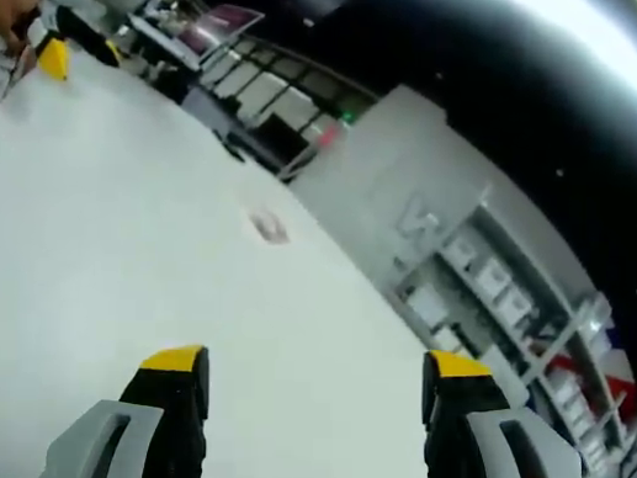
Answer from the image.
1. Is the distance from the camera to the point at (333,179) smaller than the distance from the camera to the point at (341,84)?
Yes.
2. Which of the point at (292,315) or the point at (332,403) is the shorter distance from the camera?
The point at (332,403).
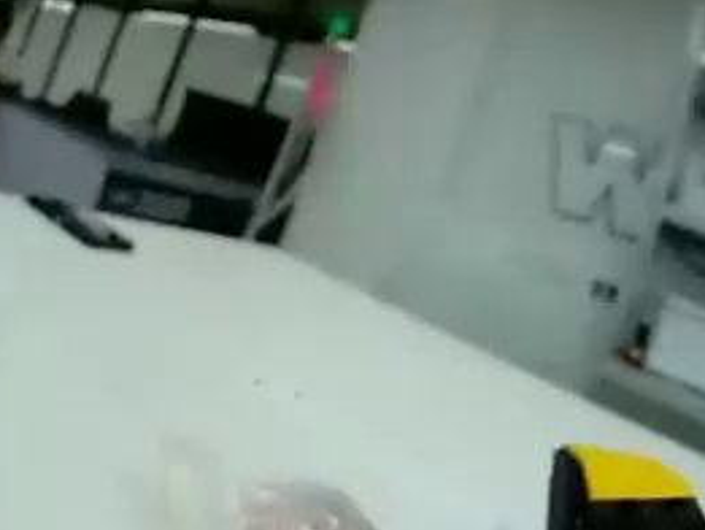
3. Which of the point at (498,390) or the point at (160,214) is the shorter distance from the camera?
The point at (498,390).
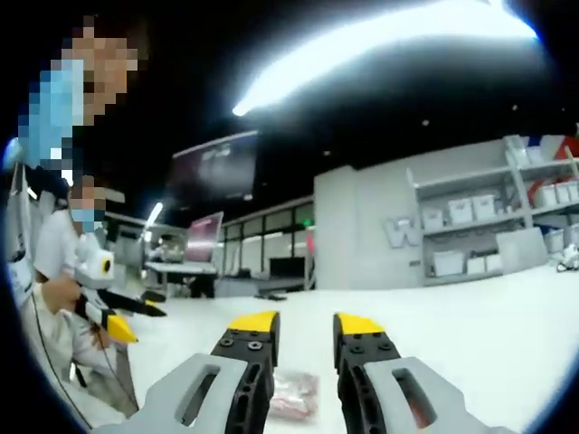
4. Which of the point at (206,238) or the point at (457,305) is the shorter distance from the camera?
The point at (457,305).
